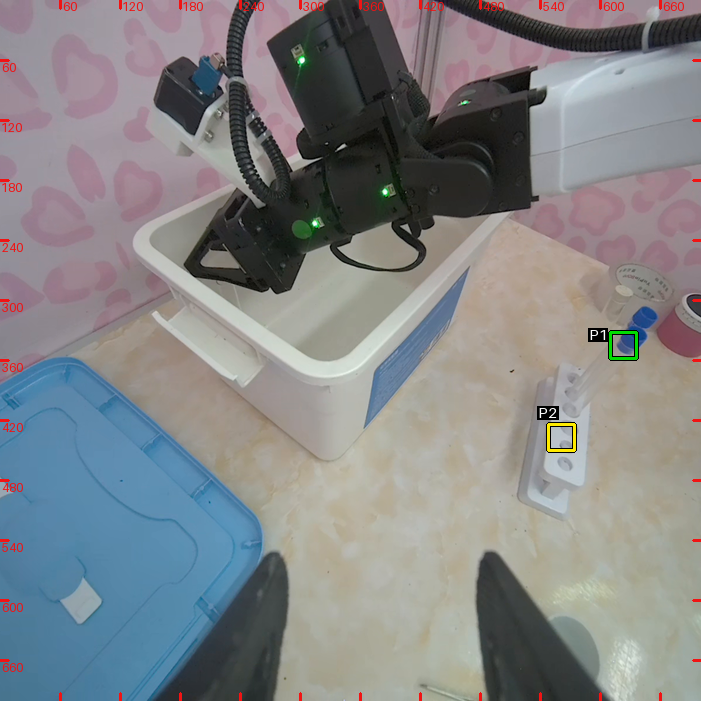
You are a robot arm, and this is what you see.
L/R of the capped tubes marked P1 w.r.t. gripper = right
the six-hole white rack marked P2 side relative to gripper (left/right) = right
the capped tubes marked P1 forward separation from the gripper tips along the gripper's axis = 22.4 cm
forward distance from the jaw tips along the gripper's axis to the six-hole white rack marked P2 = 24.3 cm
